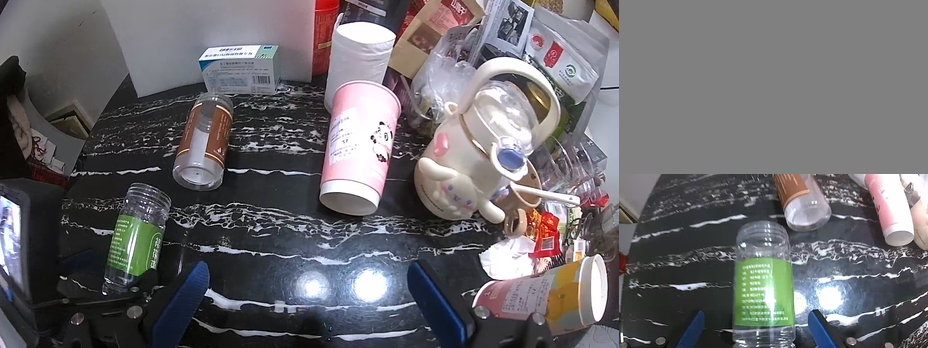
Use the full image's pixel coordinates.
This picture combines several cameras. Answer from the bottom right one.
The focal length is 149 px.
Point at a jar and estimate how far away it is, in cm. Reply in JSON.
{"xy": [763, 292], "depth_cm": 11.9}
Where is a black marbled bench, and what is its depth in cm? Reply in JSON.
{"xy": [687, 258], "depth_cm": 20.1}
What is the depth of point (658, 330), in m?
0.168
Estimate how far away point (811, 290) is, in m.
0.175
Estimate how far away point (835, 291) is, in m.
0.171
